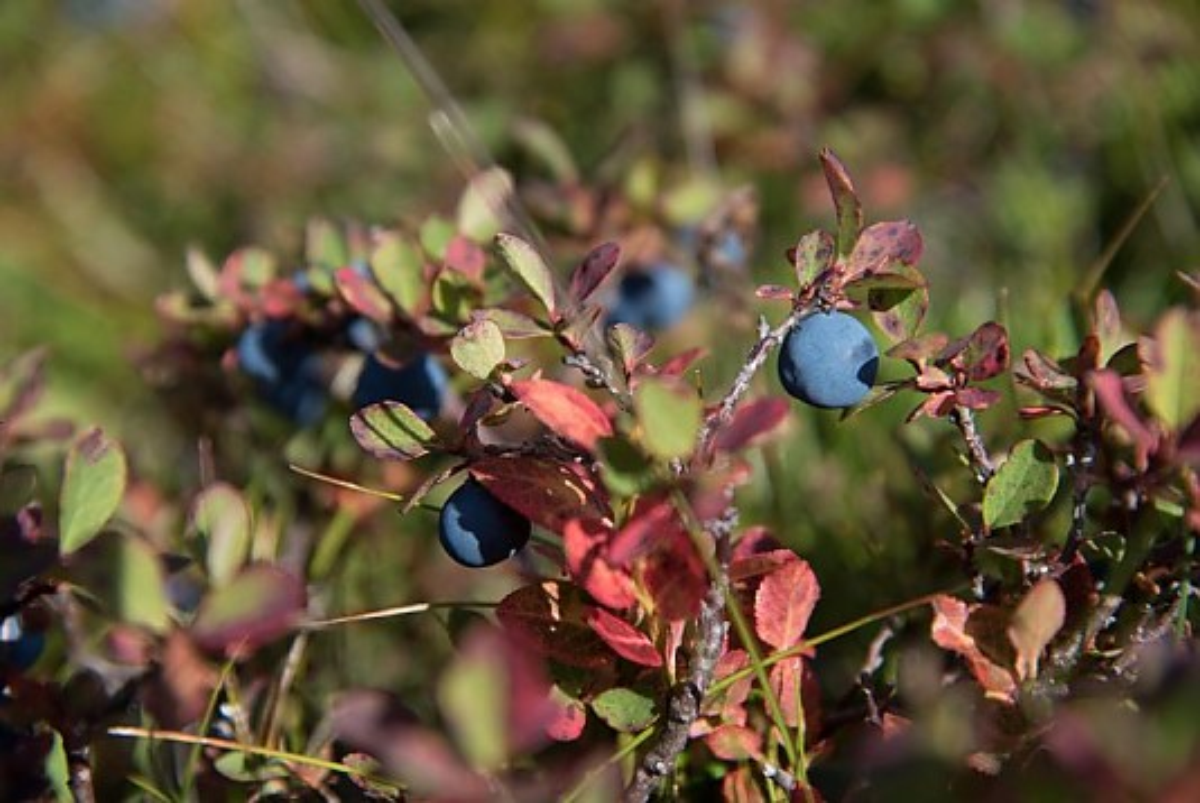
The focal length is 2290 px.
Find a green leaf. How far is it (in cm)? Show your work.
Location: (90, 490)
Edges: (70, 552), (102, 431)
Span in pixels = sqrt((102 - 70)^2 + (552 - 431)^2) = 125 px
True span ≈ 1.1 cm
Distance from the camera = focal length * true span / span in pixels = 2290 * 1.1 / 125 = 20.2 cm
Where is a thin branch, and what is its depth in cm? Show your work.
Location: (745, 380)
Edges: (696, 458), (797, 306)
Span in pixels = sqrt((797 - 696)^2 + (458 - 306)^2) = 182 px
True span ≈ 1.6 cm
Distance from the camera = focal length * true span / span in pixels = 2290 * 1.6 / 182 = 20.1 cm
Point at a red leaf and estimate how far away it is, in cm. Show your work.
Location: (543, 490)
Edges: (472, 467), (611, 512)
Span in pixels = sqrt((611 - 472)^2 + (512 - 467)^2) = 146 px
True span ≈ 1.3 cm
Distance from the camera = focal length * true span / span in pixels = 2290 * 1.3 / 146 = 20.4 cm
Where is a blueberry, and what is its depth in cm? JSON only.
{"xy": [828, 360], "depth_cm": 20.0}
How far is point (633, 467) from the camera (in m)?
0.184
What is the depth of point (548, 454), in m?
0.201
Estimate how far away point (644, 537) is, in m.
0.183
